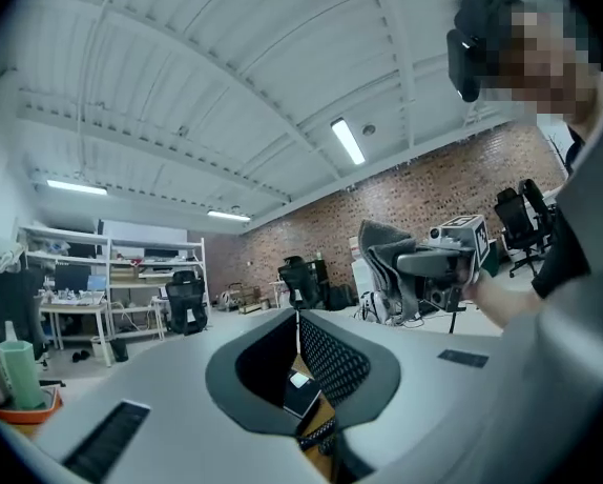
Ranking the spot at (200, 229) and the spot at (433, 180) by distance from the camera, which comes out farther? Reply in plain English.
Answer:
Of the spot at (200, 229) and the spot at (433, 180), the one with the larger depth is the spot at (200, 229).
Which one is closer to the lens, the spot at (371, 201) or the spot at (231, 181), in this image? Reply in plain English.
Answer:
For the spot at (371, 201) versus the spot at (231, 181), closer to the camera is the spot at (231, 181).
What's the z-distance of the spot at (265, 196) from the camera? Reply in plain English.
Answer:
The distance between the camera and the spot at (265, 196) comes out to 13 ft.
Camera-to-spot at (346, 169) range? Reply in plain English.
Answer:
The range from the camera to the spot at (346, 169) is 11 ft.
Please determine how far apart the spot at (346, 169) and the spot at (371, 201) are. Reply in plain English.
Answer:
A straight line from the spot at (346, 169) to the spot at (371, 201) would be 3 ft long.
